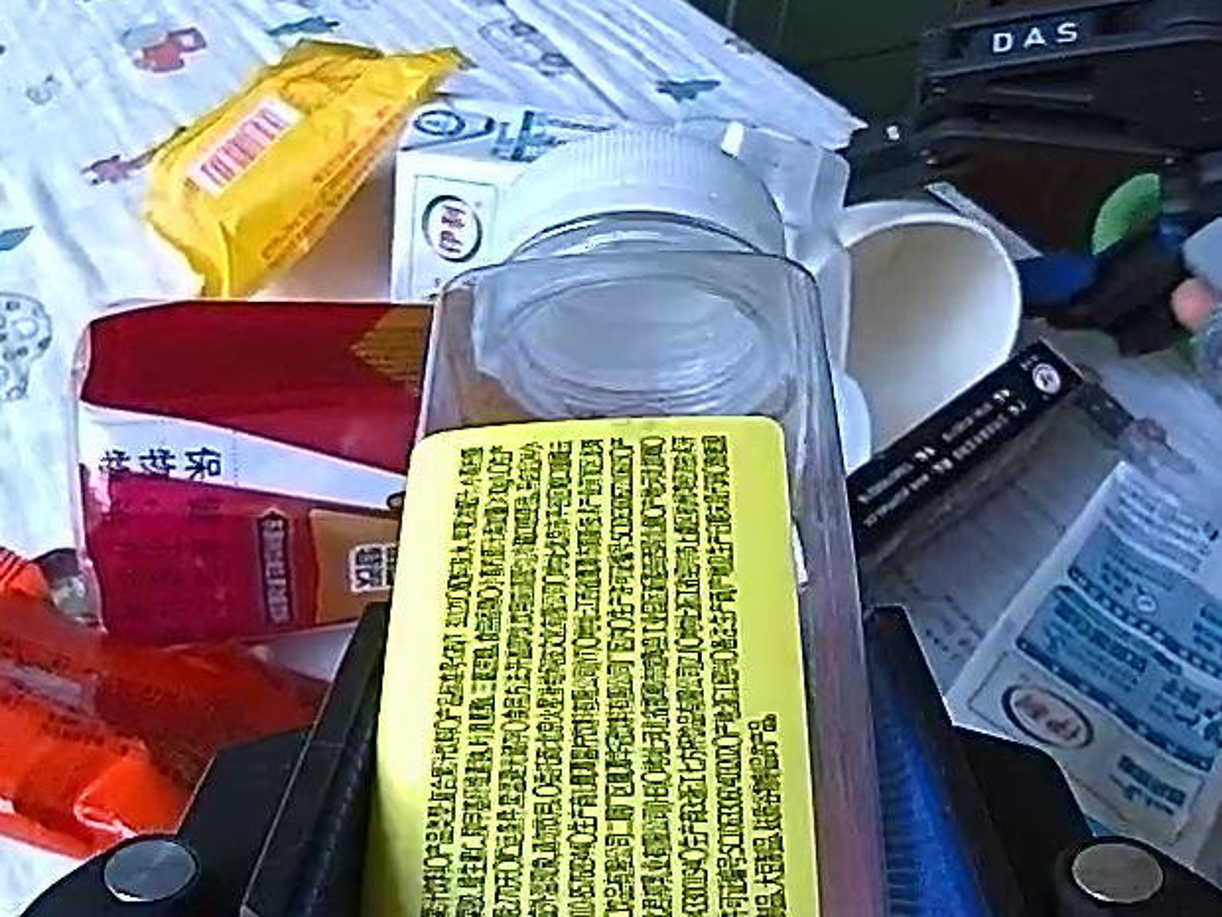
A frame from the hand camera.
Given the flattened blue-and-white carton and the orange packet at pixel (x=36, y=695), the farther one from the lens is the flattened blue-and-white carton.
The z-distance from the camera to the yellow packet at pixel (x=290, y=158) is 32 cm.
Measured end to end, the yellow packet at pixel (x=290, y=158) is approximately 9 cm.
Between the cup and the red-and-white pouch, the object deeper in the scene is the cup.
